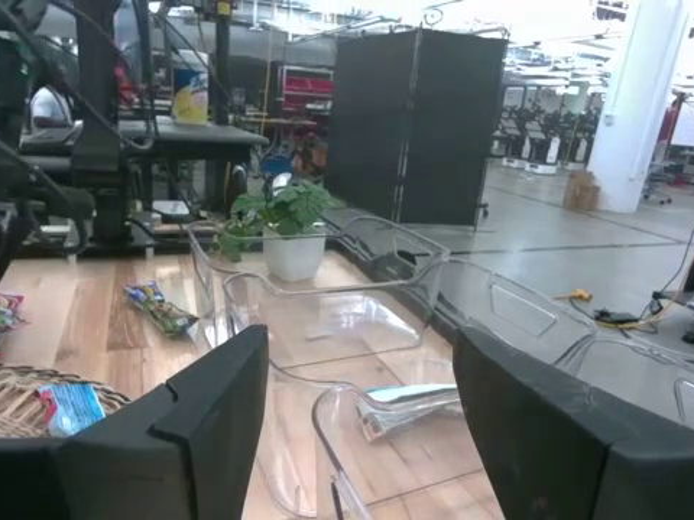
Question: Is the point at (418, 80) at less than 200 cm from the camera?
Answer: No.

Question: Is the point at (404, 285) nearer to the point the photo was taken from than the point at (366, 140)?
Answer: Yes.

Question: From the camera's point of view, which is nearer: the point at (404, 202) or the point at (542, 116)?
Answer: The point at (404, 202).

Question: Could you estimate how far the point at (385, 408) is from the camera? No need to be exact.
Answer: 38 cm.

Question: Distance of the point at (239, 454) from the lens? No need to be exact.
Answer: 8 cm.

